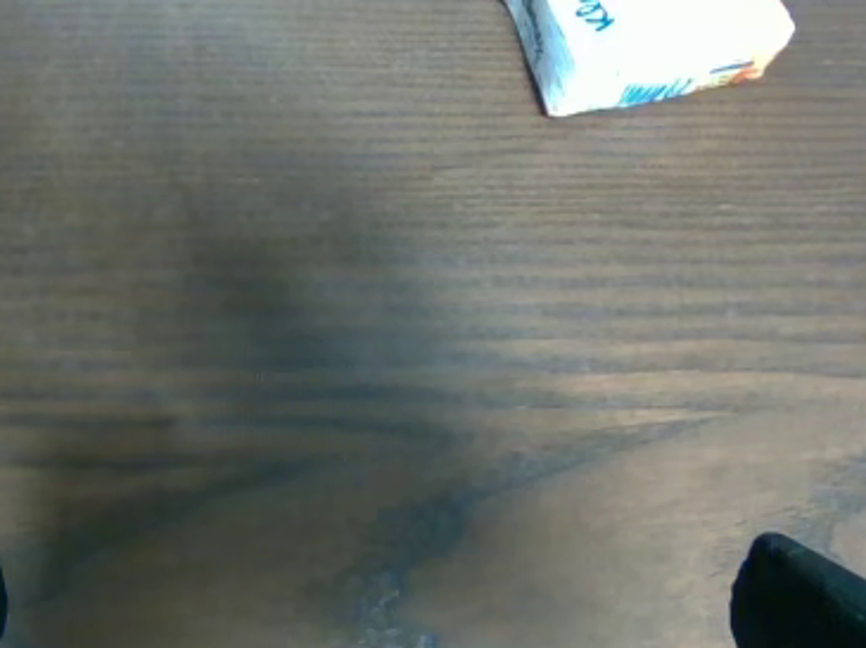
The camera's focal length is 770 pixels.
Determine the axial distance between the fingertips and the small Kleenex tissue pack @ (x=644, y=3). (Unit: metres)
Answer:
Roughly 0.157 metres.
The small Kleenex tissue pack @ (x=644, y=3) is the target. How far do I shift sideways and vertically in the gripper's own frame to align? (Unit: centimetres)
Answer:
7.8 centimetres to the right and 5.3 centimetres up.
